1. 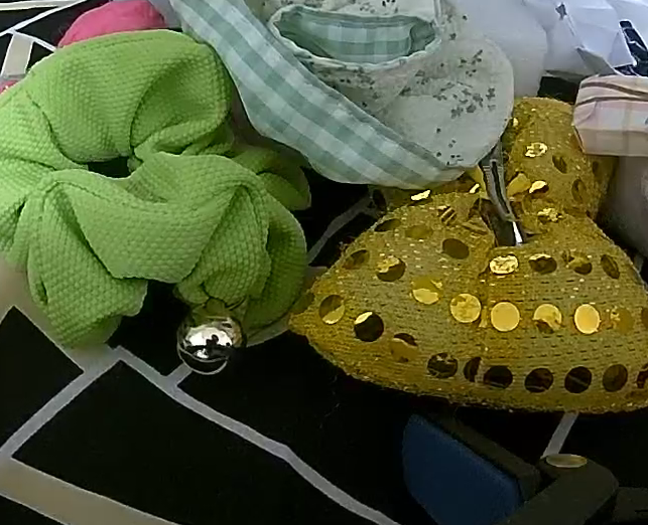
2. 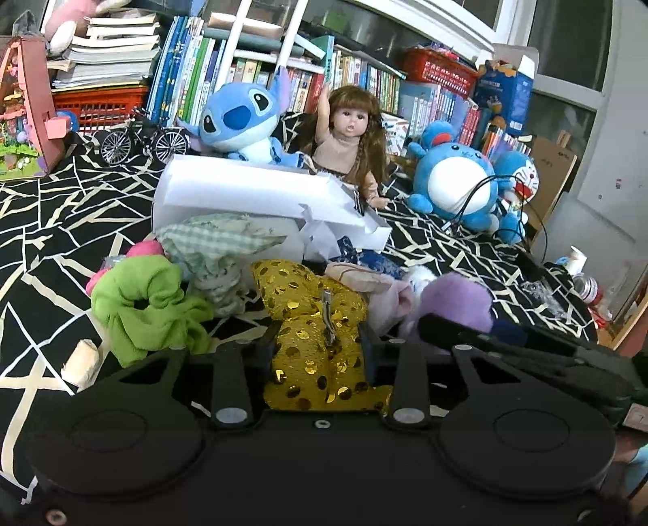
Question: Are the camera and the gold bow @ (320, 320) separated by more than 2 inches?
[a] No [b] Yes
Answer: b

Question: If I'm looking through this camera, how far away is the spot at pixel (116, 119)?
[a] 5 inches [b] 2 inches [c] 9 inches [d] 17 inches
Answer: d

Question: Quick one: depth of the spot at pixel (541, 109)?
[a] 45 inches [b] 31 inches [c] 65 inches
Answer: b

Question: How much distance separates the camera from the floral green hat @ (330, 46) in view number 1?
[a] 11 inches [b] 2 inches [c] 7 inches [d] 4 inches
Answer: c

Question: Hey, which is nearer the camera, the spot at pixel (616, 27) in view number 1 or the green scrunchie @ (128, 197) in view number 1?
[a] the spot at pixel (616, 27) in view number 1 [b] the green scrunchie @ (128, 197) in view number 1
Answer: b

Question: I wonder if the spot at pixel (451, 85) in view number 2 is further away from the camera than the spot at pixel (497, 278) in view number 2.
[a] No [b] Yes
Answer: b

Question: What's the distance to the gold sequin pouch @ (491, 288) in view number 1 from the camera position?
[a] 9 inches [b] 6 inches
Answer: b

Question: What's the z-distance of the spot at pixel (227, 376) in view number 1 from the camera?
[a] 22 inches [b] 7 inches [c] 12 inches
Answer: b

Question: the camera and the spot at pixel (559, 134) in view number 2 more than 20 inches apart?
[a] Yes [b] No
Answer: a

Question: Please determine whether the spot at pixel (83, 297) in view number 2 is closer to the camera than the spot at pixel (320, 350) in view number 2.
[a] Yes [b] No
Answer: b

